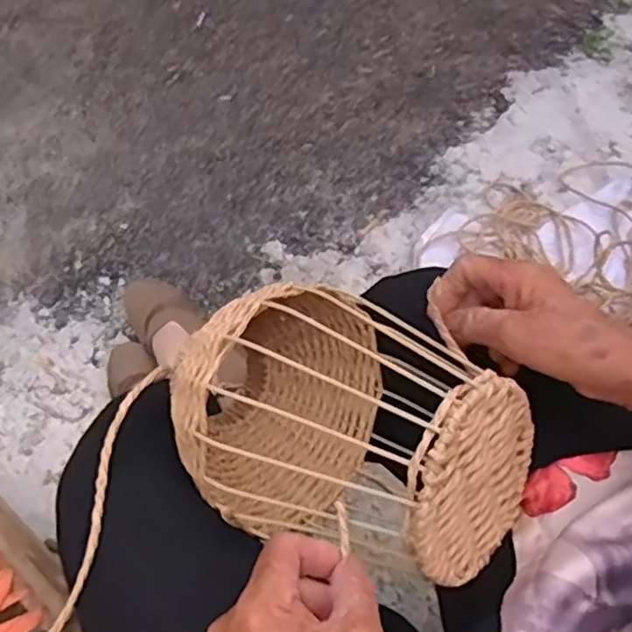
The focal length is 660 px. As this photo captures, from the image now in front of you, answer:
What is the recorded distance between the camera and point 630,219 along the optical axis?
3.589 ft

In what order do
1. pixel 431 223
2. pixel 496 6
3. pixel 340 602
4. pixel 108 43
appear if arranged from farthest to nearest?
1. pixel 496 6
2. pixel 108 43
3. pixel 431 223
4. pixel 340 602

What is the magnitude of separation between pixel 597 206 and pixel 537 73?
40.2 cm

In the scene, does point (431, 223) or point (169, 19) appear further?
point (169, 19)

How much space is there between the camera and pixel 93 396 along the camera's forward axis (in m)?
0.904

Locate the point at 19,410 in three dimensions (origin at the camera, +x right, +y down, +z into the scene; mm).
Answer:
(-398, 126, 893)

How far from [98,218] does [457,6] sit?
0.965 m

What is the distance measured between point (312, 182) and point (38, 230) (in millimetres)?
460

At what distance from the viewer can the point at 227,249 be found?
1.049m

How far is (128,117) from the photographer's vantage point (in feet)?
4.066

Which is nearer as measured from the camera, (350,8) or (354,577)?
(354,577)

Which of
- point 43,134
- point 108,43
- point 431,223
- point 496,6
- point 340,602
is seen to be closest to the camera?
point 340,602

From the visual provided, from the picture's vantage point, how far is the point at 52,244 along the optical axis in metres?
1.057

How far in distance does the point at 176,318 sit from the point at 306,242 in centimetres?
28.9

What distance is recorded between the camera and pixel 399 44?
1.427 metres

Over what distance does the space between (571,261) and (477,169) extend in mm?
252

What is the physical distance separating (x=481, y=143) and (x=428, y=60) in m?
0.280

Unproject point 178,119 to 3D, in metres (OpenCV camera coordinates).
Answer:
(-0.256, -0.365, 1.236)

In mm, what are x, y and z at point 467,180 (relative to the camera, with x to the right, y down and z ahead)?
(267, -238, 1170)

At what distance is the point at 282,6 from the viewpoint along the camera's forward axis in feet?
4.813

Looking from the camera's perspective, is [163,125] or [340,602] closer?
[340,602]

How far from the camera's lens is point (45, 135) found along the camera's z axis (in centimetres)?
122.4

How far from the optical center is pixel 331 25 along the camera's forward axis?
1.434 m
